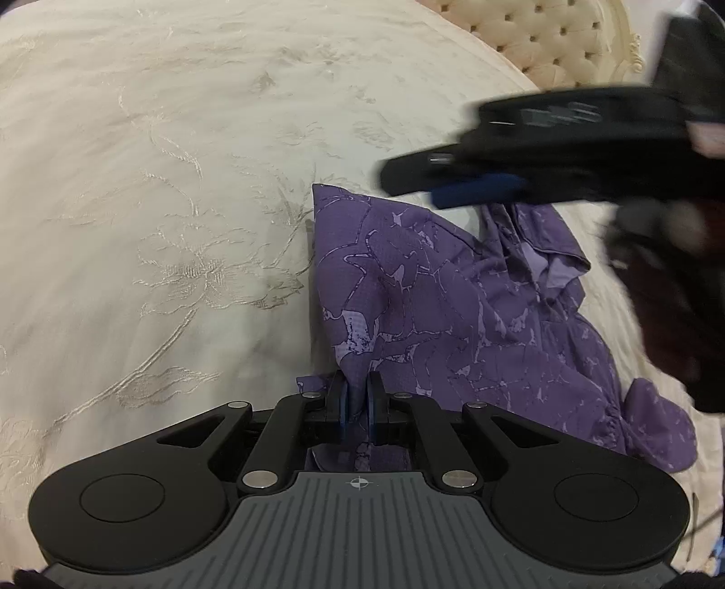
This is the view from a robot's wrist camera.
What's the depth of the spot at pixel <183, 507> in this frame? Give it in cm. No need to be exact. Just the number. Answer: 5
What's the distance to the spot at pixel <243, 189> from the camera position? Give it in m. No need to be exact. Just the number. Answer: 0.20
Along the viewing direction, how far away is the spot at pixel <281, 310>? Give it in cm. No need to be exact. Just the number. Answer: 18
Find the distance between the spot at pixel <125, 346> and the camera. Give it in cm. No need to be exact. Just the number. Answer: 13
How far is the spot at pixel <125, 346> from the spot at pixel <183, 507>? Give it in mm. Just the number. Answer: 113
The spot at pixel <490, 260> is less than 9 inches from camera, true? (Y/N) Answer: N.
